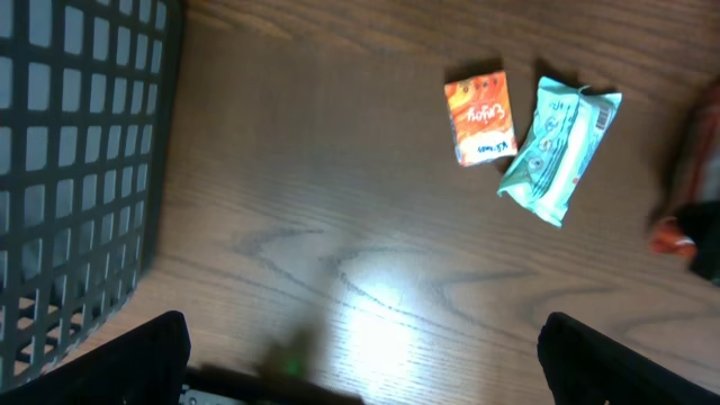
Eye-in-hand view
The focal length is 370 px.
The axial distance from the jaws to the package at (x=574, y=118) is 9.9 in.
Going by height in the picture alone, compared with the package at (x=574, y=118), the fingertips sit lower.
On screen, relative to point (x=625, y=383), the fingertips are higher.
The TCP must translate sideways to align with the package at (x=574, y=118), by 7.4 in right.
